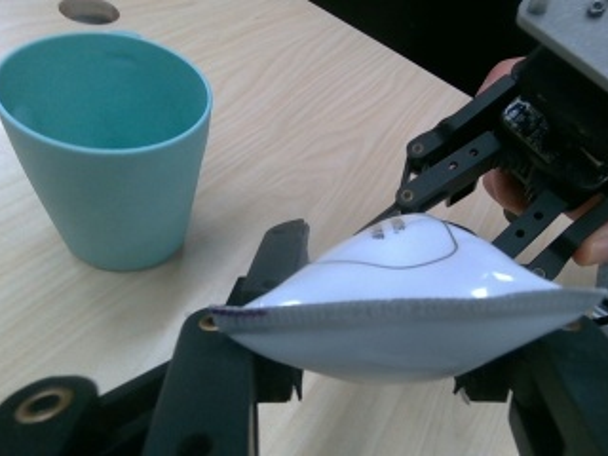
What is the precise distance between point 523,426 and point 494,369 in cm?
1.1

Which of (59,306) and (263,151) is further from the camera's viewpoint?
(263,151)

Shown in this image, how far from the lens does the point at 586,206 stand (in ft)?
0.55

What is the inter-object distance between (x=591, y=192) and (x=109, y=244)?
224mm

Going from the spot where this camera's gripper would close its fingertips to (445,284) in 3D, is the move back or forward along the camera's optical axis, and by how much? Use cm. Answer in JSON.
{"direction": "back", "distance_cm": 4.6}

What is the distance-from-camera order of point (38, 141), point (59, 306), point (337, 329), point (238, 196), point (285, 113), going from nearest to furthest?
point (337, 329)
point (38, 141)
point (59, 306)
point (238, 196)
point (285, 113)

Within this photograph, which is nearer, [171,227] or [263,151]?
[171,227]

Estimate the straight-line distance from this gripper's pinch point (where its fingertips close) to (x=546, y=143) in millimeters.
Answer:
109

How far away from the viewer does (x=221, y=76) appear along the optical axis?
0.39 m

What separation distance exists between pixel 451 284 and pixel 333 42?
476mm

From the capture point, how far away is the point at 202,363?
0.212 ft

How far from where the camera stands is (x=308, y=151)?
1.160 ft

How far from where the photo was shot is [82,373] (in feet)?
0.68

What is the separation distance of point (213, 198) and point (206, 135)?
0.10m

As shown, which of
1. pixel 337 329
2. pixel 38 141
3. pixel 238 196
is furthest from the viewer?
pixel 238 196

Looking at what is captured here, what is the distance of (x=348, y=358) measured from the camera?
64mm

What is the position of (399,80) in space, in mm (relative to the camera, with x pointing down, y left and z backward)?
(-171, -112, -472)

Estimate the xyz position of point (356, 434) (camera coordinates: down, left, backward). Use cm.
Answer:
(11.1, -2.8, -22.0)

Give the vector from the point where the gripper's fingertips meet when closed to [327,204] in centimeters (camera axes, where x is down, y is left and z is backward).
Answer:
(-2.6, -0.3, -20.7)

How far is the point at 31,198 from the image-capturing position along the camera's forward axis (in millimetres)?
259

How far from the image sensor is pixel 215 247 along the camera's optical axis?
0.27 meters

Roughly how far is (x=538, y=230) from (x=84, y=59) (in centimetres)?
22.9

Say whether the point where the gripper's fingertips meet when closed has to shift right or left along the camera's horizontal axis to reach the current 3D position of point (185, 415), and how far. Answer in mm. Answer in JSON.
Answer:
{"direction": "left", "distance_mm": 32}

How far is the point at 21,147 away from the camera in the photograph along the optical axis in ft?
0.56

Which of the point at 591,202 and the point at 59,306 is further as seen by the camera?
the point at 59,306

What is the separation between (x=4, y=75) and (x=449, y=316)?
0.21m

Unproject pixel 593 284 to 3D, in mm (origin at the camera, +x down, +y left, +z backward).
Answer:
(49, -252, -343)
